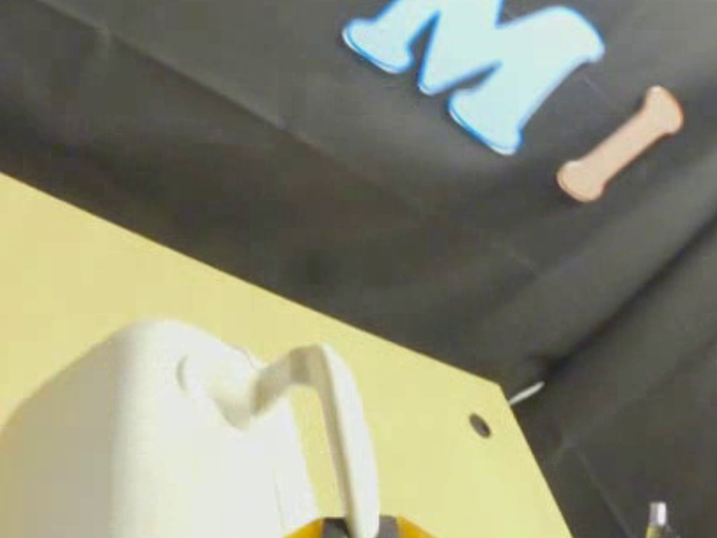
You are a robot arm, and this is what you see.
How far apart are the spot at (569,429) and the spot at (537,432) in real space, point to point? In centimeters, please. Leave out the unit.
9.3
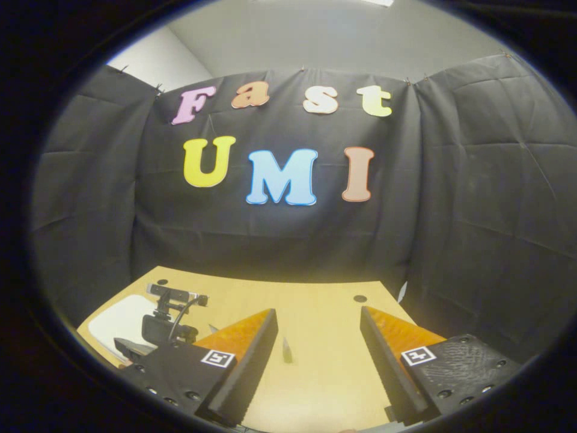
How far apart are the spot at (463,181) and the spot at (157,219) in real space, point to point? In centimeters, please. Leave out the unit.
160.5
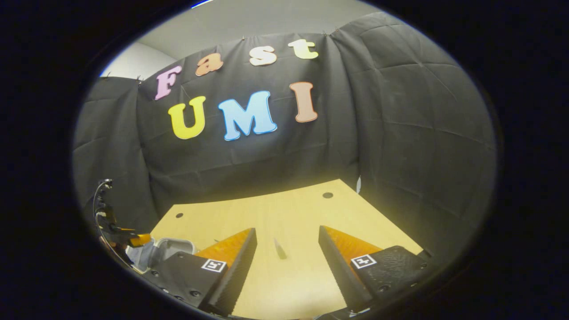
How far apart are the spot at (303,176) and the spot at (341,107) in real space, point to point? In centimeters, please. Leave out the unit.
58.0
